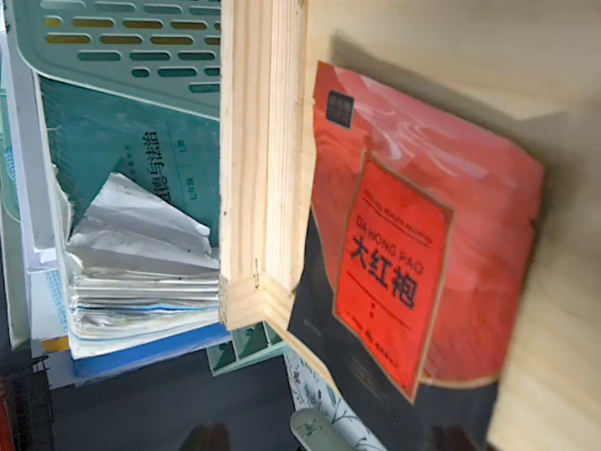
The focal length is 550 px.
Need depth of the spot at x=378, y=254 from the camera.
It's 14.8 cm away.
Tell me the distance from the viewpoint to the spot at x=8, y=66.
35.8 cm, roughly.
The spot at x=71, y=318 — depth?
It's about 30.6 cm away.
What is the distance between the camera and the spot at x=292, y=89?
17.6 cm.
Who's closer to the camera, the spot at x=549, y=224 or the spot at x=380, y=344?
The closer one is the spot at x=549, y=224.
